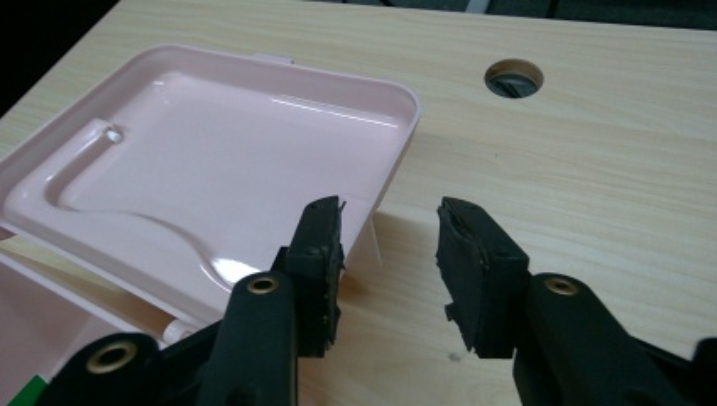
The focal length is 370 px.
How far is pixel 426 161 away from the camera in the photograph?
300mm

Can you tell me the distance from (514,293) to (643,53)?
35.4cm

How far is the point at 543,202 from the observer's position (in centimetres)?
26.5

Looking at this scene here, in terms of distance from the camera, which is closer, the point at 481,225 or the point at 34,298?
the point at 481,225

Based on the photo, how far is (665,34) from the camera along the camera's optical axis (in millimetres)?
319

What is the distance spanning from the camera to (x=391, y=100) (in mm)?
212

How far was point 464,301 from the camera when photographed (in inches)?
3.28

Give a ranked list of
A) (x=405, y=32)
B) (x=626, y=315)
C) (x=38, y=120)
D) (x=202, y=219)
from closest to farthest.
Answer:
(x=202, y=219) → (x=626, y=315) → (x=405, y=32) → (x=38, y=120)

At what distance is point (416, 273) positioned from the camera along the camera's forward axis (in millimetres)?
258

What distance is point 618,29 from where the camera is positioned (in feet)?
1.090

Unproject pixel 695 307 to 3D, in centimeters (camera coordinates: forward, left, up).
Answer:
(21.7, -20.1, -6.2)

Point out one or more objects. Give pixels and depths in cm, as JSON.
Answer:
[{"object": "pale wooden worktop", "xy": [592, 159], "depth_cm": 27.4}, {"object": "open pink lid", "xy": [210, 159], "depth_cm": 22.6}]

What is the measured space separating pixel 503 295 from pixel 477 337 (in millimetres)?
11

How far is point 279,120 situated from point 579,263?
0.216 metres

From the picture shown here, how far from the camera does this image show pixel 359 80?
0.706 ft

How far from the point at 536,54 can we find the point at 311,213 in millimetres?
329

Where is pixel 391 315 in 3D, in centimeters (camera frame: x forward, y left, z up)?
(24.7, -2.3, -7.6)

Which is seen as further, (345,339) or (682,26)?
(682,26)
